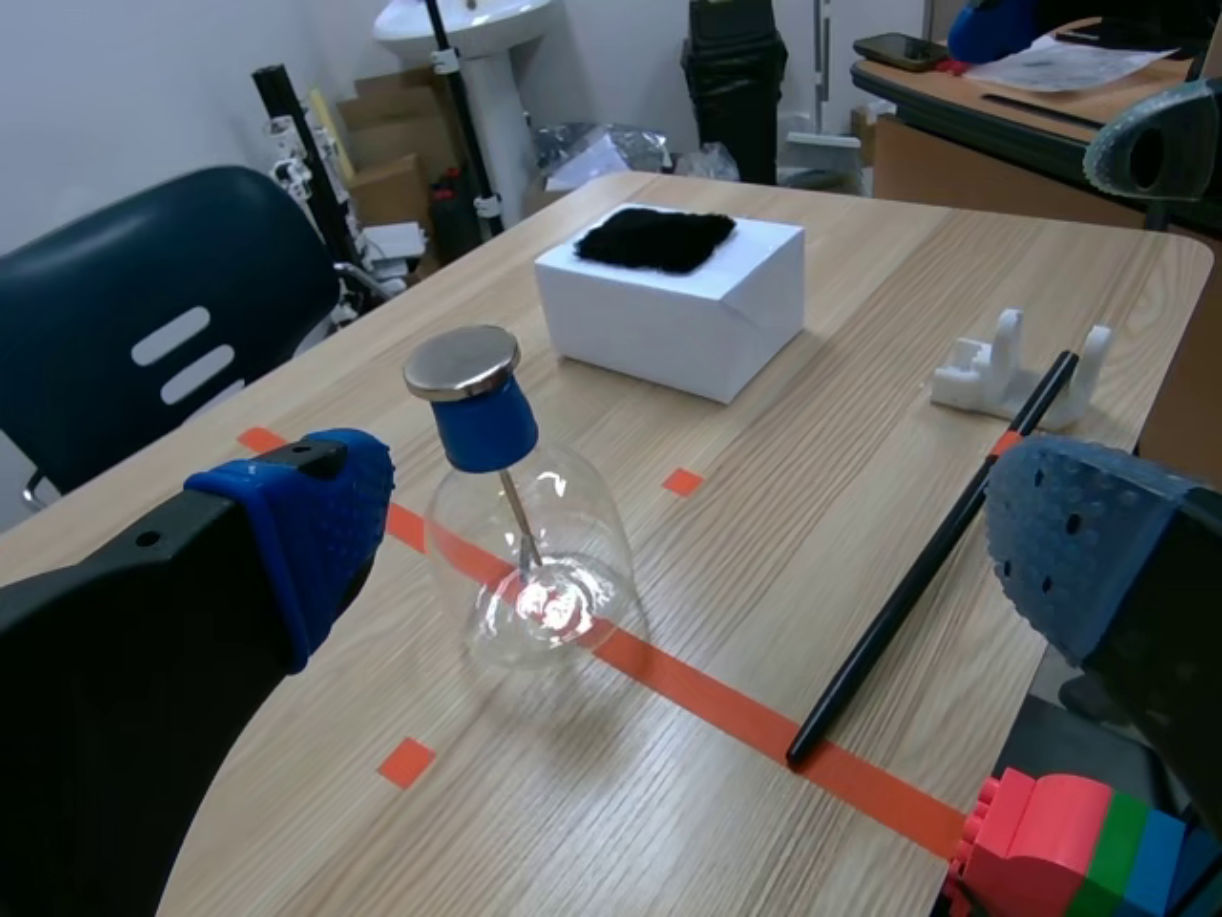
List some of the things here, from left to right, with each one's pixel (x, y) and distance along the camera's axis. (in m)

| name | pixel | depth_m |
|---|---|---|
| dark blue chair | [123, 321] | 0.826 |
| black stick | [275, 90] | 1.667 |
| cardboard box | [394, 117] | 2.296 |
| cardboard box | [396, 191] | 2.261 |
| white plastic holder | [443, 62] | 1.208 |
| black stick | [455, 81] | 1.264 |
| white plastic holder | [485, 207] | 1.375 |
| clear glass bottle | [527, 541] | 0.317 |
| cardboard box | [537, 197] | 2.329 |
| black fuzzy cloth | [634, 237] | 0.514 |
| white box | [709, 331] | 0.468 |
| black trash bin | [734, 58] | 2.198 |
| cardboard box | [862, 123] | 2.358 |
| smartphone | [907, 52] | 0.980 |
| white plastic holder | [980, 377] | 0.446 |
| colorful toy block | [1051, 845] | 0.227 |

